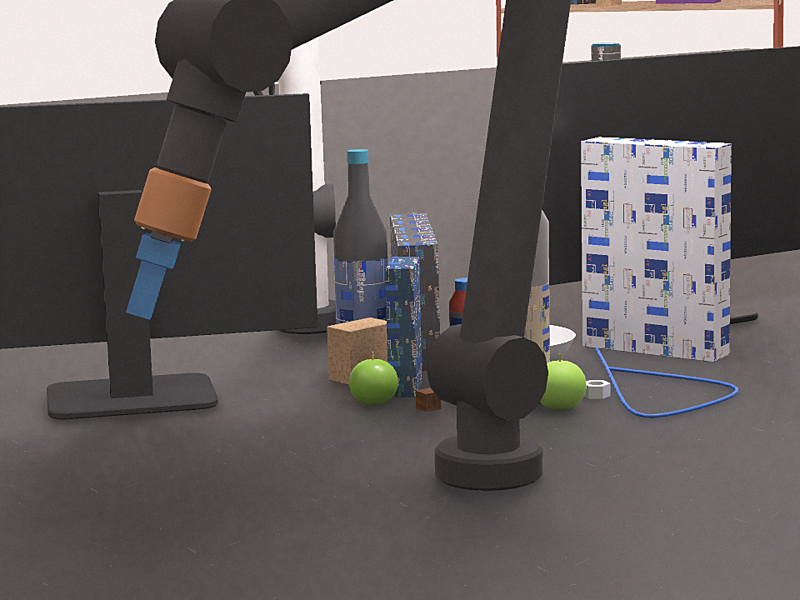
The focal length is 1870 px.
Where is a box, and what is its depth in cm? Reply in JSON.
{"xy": [404, 322], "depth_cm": 244.3}
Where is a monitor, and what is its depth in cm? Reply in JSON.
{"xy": [96, 239], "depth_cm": 243.9}
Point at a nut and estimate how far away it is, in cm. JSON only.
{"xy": [597, 389], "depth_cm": 242.4}
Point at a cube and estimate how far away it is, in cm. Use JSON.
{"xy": [427, 400], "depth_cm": 238.3}
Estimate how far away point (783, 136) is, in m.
2.946
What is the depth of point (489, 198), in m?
2.041
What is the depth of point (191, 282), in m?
2.474
